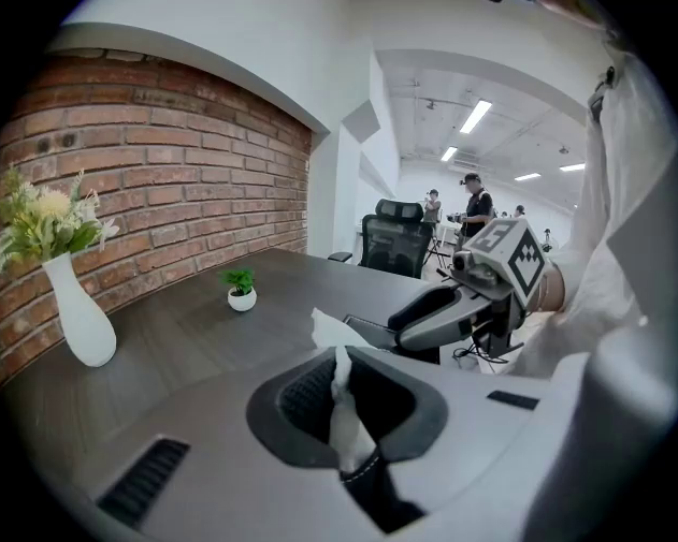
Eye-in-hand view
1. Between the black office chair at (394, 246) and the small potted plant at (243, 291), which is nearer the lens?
The small potted plant
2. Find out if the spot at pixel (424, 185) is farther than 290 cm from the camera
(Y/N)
Y
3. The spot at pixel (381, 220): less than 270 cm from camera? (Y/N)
Y
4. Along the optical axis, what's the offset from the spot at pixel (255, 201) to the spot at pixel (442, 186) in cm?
351.2 cm
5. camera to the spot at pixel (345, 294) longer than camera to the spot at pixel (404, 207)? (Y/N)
N
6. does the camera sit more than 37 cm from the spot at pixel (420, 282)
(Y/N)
Y
